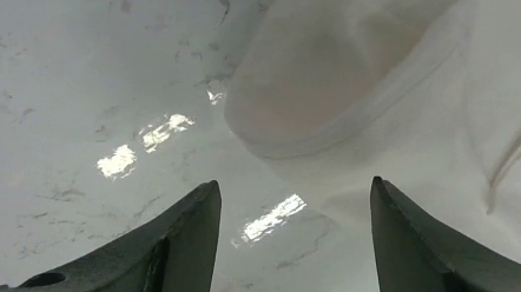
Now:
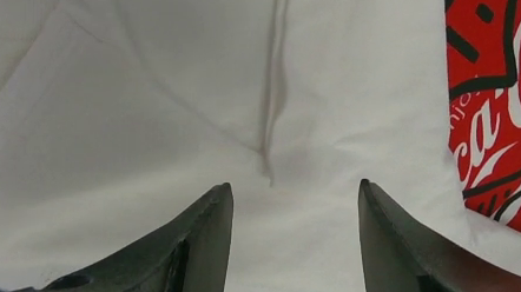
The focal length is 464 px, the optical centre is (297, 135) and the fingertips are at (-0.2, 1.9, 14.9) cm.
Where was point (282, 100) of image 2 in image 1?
out of view
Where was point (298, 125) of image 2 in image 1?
out of view
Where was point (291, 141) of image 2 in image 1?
[516, 182]
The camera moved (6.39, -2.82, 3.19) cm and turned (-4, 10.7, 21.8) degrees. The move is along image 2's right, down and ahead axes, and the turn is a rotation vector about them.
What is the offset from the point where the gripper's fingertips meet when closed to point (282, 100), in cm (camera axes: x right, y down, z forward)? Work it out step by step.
Match in image 1: out of view, so can't triangulate
Depth by eye ≈ 18.9 cm
Right of the camera = (x − centre x) × depth / focal length = (282 − 297) × 18.9 / 464 = -0.6 cm
Down from the camera = (y − centre y) × depth / focal length = (100 − 135) × 18.9 / 464 = -1.4 cm
Offset = (right, down, depth) − fingertips = (-0.6, -1.4, 18.9) − (-0.2, 1.9, 14.9) = (-0.4, -3.3, 4.0) cm
If I closed now, would that point be between the fingertips? no
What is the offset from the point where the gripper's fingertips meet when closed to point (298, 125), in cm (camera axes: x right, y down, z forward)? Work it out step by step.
Match in image 1: out of view, so can't triangulate
Depth by eye ≈ 19.9 cm
Right of the camera = (x − centre x) × depth / focal length = (298 − 297) × 19.9 / 464 = 0.0 cm
Down from the camera = (y − centre y) × depth / focal length = (125 − 135) × 19.9 / 464 = -0.4 cm
Offset = (right, down, depth) − fingertips = (0.0, -0.4, 19.9) − (-0.2, 1.9, 14.9) = (0.2, -2.3, 5.0) cm
If I closed now, would that point be between the fingertips? no
